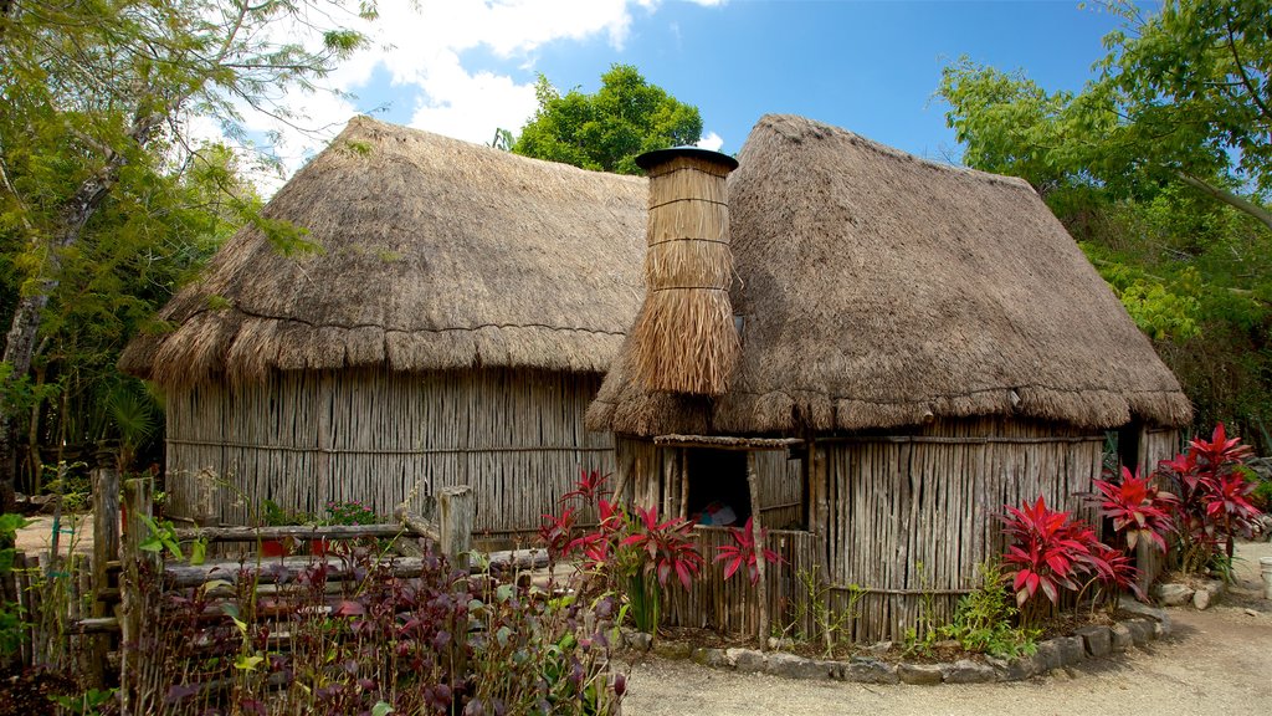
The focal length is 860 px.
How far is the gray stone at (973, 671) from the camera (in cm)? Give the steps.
Edges: (942, 672), (996, 670)
True size ≈ 36.7 cm
Apparent size = sqrt((996 - 942)^2 + (672 - 670)^2) = 54 px
Distance from the camera = focal length * true size / apparent size = 860 * 36.7 / 54 = 584.5 cm
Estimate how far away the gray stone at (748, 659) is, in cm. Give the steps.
Edges: (726, 658), (765, 661)
True size ≈ 27.5 cm
Apparent size = sqrt((765 - 726)^2 + (661 - 658)^2) = 39 px
Distance from the camera = focal length * true size / apparent size = 860 * 27.5 / 39 = 606.4 cm
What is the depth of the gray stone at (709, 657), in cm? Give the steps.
Edges: (692, 657), (729, 659)
True size ≈ 26.9 cm
Apparent size = sqrt((729 - 692)^2 + (659 - 657)^2) = 37 px
Distance from the camera = focal length * true size / apparent size = 860 * 26.9 / 37 = 625.2 cm
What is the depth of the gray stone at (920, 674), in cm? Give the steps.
Edges: (897, 673), (943, 675)
True size ≈ 32.0 cm
Apparent size = sqrt((943 - 897)^2 + (675 - 673)^2) = 46 px
Distance from the camera = focal length * true size / apparent size = 860 * 32.0 / 46 = 598.3 cm
